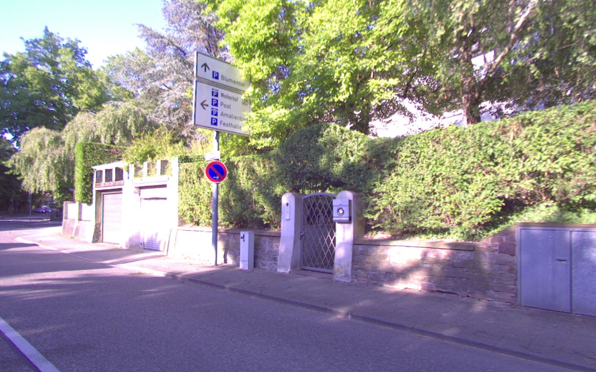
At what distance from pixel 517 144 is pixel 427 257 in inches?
94.1

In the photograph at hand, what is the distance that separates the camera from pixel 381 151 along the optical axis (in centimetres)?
770

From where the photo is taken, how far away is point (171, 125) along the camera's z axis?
2395 cm

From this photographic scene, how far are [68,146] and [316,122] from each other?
15651 mm

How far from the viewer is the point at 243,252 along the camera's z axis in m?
9.56

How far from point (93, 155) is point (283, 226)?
500 inches

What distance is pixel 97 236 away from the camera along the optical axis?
1758 centimetres

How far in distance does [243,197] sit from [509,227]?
21.7 feet

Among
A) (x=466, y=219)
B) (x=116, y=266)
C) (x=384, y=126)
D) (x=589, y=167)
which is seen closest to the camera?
(x=589, y=167)

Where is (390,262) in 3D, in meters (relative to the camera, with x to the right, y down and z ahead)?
(1.77, 1.42, 7.17)

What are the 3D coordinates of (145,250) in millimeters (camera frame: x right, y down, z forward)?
(-5992, 2472, 14942)

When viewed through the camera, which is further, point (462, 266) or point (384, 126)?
point (384, 126)

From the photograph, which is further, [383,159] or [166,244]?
[166,244]

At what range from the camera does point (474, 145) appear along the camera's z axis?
6611mm

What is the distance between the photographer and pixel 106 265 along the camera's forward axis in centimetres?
1170

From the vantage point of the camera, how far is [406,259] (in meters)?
7.03

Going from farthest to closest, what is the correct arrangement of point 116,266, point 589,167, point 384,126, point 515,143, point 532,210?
point 384,126 → point 116,266 → point 532,210 → point 515,143 → point 589,167

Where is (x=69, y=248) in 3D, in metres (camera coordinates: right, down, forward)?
(-9.87, 2.64, 16.51)

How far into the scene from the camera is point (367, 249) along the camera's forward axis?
766cm

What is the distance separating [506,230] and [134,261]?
10987 millimetres

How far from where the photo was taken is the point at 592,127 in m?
5.45

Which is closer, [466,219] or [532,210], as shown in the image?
[466,219]

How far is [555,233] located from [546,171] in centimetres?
129
